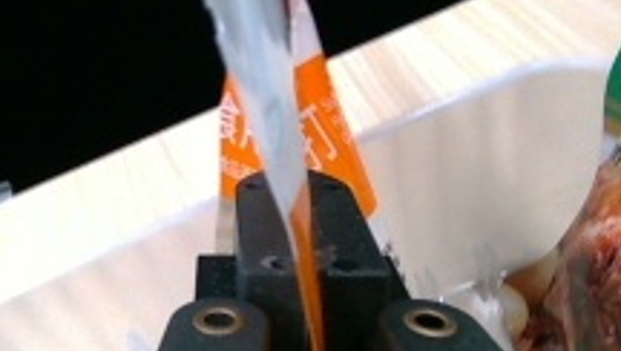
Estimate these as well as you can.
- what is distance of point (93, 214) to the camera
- 12.9 in
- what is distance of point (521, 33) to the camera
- 14.1 in
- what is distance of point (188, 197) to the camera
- 12.7 in
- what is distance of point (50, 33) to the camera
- 30.7 in
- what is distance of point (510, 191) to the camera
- 9.3 in
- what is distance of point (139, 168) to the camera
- 13.6 in
